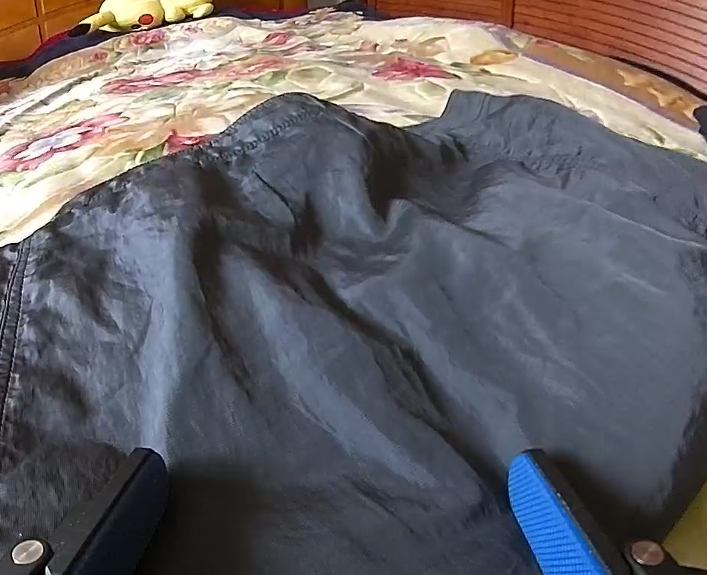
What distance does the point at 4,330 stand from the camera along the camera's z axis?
14.6cm

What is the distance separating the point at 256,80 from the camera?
0.646 m

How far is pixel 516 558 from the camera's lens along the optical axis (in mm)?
93

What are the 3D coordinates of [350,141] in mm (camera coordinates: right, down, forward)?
(-1, -81, 252)

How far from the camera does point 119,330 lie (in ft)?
0.505

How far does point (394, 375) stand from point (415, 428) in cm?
1.9

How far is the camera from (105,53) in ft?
3.660

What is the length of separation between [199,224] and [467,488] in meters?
0.149

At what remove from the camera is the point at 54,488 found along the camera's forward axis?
102mm

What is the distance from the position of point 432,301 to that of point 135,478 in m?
0.114

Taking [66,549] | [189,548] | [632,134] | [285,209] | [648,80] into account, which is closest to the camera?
[66,549]

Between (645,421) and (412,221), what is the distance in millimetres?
129

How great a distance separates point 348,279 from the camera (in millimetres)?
178

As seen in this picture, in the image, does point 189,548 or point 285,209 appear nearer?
point 189,548

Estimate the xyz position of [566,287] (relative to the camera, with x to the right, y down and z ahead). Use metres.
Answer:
(0.080, -0.001, 0.164)

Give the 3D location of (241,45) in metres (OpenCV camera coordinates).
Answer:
(-0.274, -0.618, 1.048)

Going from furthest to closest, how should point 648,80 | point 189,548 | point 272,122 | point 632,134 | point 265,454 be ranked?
1. point 648,80
2. point 632,134
3. point 272,122
4. point 265,454
5. point 189,548

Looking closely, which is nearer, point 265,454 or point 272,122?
point 265,454

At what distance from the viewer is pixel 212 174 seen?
0.238 meters

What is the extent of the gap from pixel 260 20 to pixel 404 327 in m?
1.563

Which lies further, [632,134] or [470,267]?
[632,134]

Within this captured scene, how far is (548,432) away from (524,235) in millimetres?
100

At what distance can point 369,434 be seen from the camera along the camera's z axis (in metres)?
0.122
